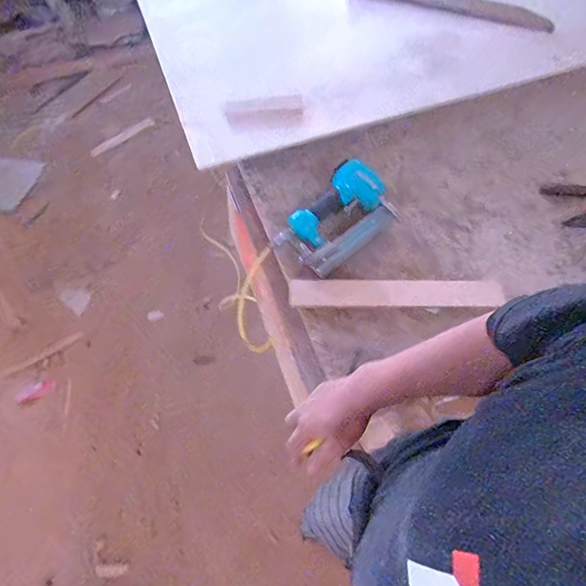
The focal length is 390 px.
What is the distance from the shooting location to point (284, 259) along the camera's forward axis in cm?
73.2

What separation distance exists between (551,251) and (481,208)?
125mm

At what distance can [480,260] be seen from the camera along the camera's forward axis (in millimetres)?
718

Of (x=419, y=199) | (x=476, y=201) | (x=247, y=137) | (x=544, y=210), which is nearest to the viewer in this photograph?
(x=544, y=210)

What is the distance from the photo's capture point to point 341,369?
649 millimetres

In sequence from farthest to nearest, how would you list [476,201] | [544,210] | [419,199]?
[419,199], [476,201], [544,210]

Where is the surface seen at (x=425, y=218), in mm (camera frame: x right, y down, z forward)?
(250, -141, 739)

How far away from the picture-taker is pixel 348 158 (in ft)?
2.586

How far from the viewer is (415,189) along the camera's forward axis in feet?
2.379

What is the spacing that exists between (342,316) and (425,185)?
0.279 metres

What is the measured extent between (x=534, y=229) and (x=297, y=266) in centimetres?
39.0

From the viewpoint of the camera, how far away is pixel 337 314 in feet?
2.255

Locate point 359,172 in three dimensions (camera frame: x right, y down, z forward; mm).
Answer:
(128, -231, 749)

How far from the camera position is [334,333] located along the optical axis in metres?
0.676

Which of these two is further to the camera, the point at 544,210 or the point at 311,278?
the point at 311,278

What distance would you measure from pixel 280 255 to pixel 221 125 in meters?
0.353

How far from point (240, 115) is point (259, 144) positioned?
0.071 meters

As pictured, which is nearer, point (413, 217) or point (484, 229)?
point (484, 229)

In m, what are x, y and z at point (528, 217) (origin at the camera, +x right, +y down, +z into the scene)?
(0.360, -0.115, 0.598)

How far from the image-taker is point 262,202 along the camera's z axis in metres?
0.798

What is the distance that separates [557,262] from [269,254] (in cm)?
47.5

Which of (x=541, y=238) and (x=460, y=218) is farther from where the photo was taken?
(x=460, y=218)

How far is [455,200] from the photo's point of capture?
0.692m
